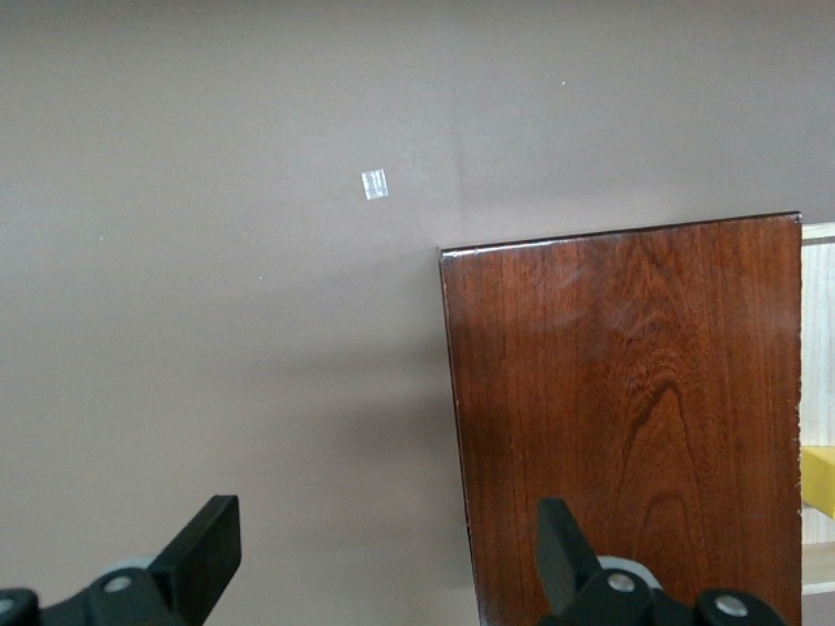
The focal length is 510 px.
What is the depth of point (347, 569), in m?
0.622
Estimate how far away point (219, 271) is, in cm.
57.0
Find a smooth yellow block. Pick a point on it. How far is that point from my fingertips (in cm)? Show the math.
Where the fingertips would meet: at (389, 509), depth ≈ 16.4 cm
Smooth yellow block: at (816, 459), depth ≈ 45.8 cm
Ahead = object depth - fingertip depth = 45.8 - 16.4 = 29.4 cm
Right of the fingertips ≈ 37.0 cm
Down from the fingertips ≈ 6.7 cm
Total distance = sqrt(ahead^2 + right^2 + down^2) = sqrt(29.4^2 + 37.0^2 + 6.7^2) = 47.7 cm
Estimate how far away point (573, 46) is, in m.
0.533
